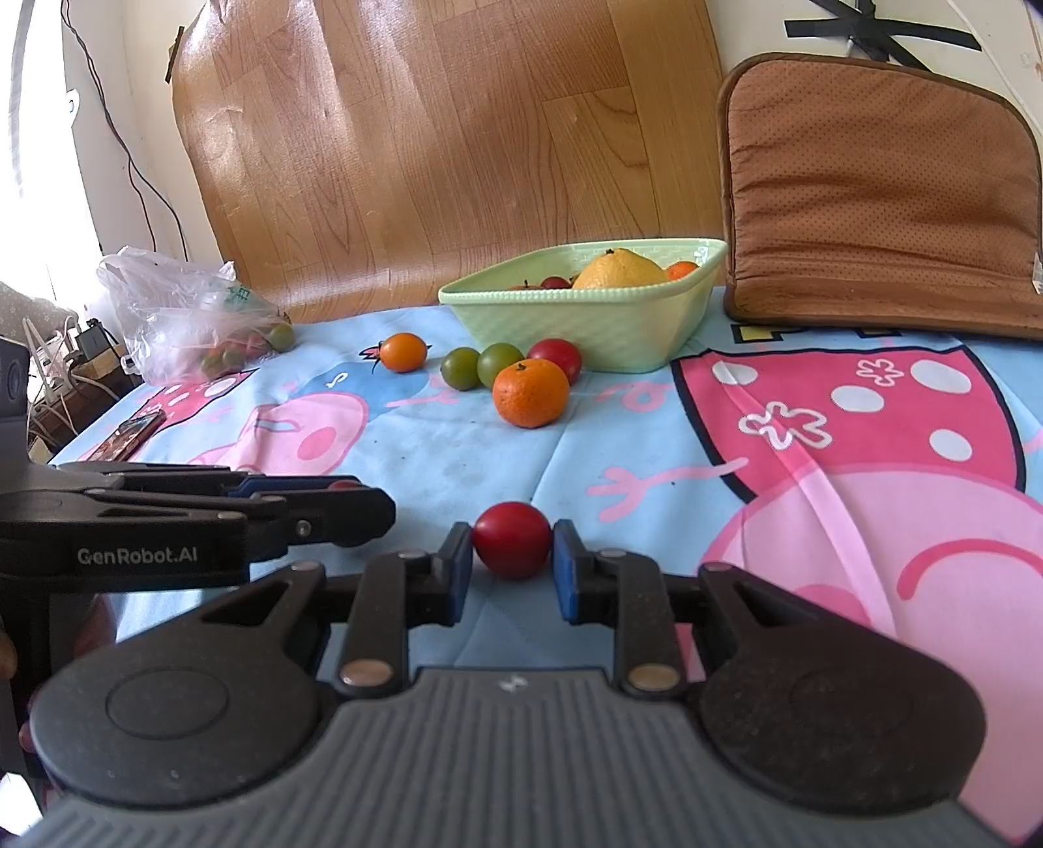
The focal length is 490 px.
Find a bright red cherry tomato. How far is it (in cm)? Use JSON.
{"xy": [511, 541], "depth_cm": 13.9}
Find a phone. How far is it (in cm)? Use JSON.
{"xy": [126, 435], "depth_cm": 38.9}
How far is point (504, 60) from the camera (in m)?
0.39
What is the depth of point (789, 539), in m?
0.14
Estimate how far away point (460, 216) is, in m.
0.53
